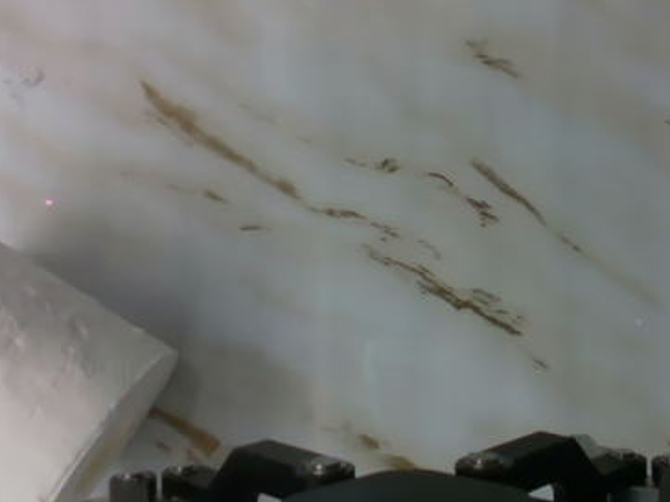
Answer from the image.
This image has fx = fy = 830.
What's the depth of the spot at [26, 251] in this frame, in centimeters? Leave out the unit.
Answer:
44.0
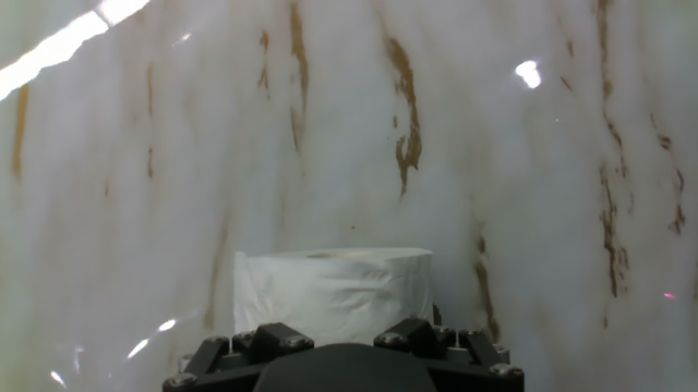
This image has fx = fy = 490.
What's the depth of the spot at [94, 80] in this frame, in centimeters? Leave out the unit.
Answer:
35.0
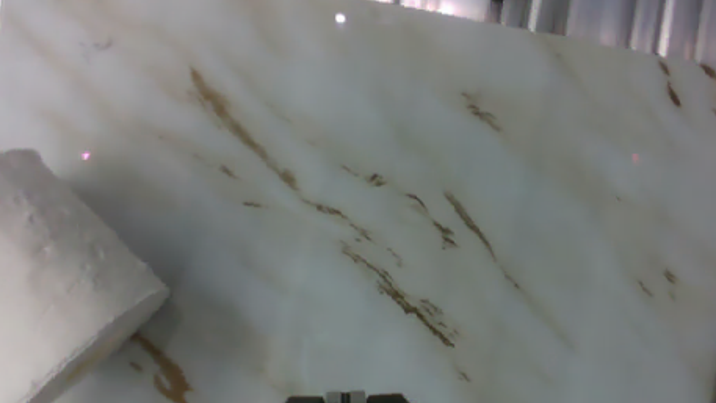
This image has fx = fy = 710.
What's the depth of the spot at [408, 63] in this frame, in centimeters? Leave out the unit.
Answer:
43.3
